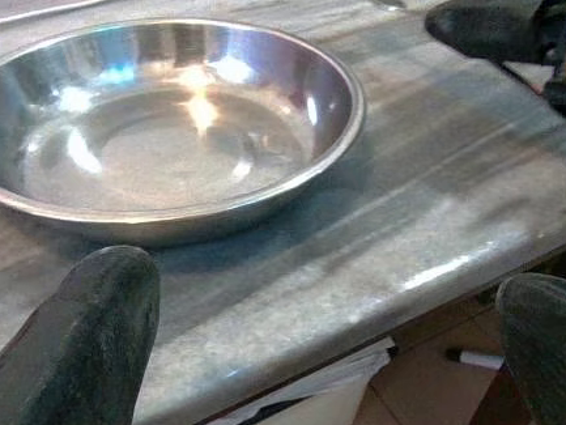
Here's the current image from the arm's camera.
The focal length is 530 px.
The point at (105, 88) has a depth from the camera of 258 mm.
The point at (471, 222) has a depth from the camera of 207 mm.
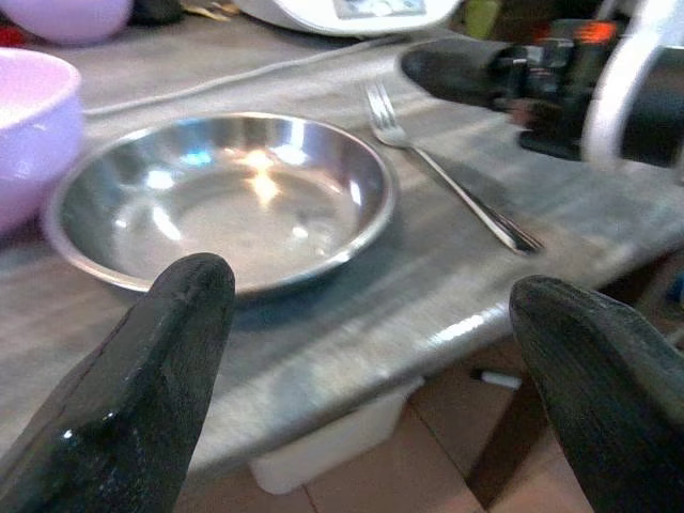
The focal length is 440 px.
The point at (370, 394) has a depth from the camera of 166 mm.
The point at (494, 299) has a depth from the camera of 199 mm.
